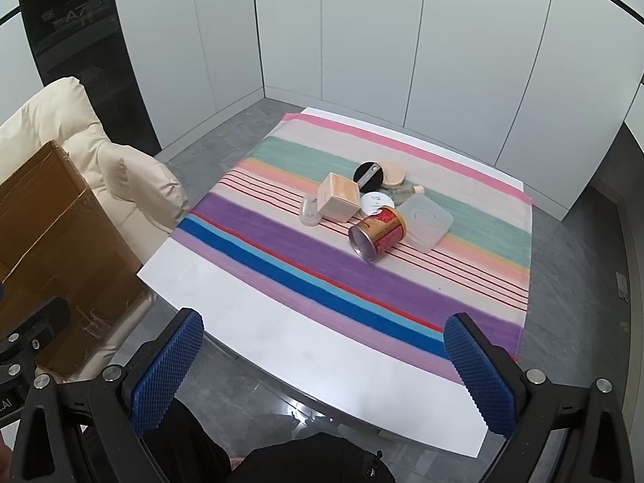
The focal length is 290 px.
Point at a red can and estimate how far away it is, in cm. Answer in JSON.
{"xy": [378, 233], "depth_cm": 37.2}
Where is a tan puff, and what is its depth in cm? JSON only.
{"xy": [393, 174], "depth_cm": 49.4}
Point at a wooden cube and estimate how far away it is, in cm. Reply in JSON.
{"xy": [340, 198], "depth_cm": 40.7}
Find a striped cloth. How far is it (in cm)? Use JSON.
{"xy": [321, 262], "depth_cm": 40.4}
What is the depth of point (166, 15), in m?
0.835
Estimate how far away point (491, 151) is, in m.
1.080
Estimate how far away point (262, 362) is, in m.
0.318
